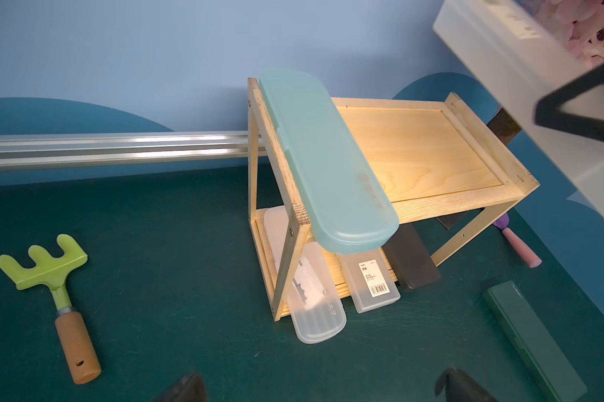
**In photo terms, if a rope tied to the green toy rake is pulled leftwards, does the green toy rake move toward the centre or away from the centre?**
away from the centre

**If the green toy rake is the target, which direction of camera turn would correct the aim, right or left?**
left

